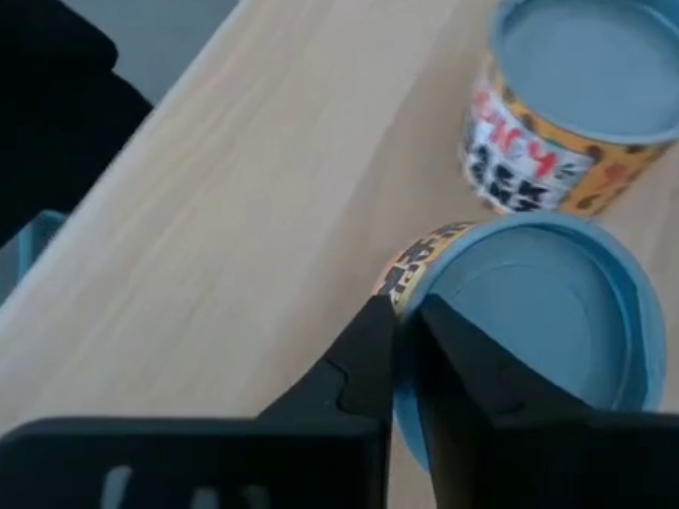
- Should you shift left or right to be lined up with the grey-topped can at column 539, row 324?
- right
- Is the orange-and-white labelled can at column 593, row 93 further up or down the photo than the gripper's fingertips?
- up
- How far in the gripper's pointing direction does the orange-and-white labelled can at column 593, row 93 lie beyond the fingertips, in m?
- around 0.038 meters
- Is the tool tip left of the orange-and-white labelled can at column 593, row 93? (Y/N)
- Y
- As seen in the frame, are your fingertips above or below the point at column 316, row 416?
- above
